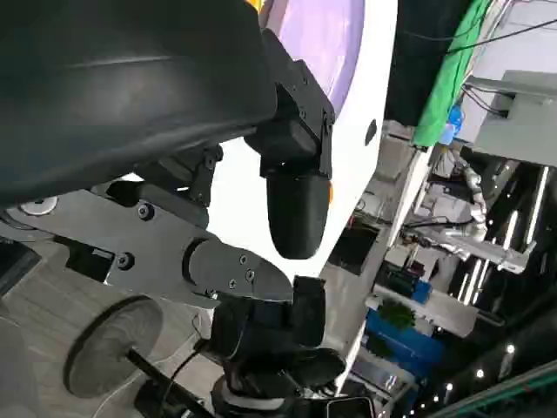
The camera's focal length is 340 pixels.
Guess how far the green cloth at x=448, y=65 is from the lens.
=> 0.845 metres
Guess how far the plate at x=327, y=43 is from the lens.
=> 0.378 metres
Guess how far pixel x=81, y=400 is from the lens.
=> 1.275 metres
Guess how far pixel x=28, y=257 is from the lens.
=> 0.871 metres
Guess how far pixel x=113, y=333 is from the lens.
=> 1.254 metres
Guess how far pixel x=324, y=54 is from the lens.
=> 0.382 metres
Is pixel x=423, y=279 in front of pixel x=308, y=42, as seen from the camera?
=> nope
